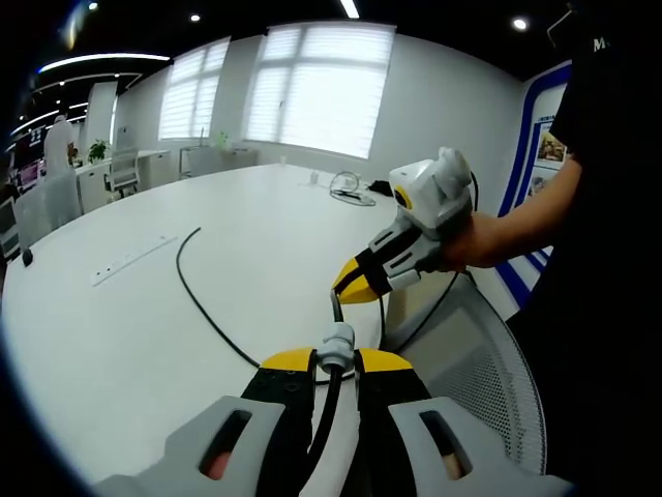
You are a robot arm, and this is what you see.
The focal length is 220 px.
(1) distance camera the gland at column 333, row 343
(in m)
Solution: 0.11
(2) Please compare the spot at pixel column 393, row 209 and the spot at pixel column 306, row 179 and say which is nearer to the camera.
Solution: spot at pixel column 393, row 209
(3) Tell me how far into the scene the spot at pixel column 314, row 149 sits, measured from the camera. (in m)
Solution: 2.44
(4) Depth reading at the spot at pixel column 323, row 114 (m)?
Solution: 2.24
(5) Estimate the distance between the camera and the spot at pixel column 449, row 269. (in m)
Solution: 0.24
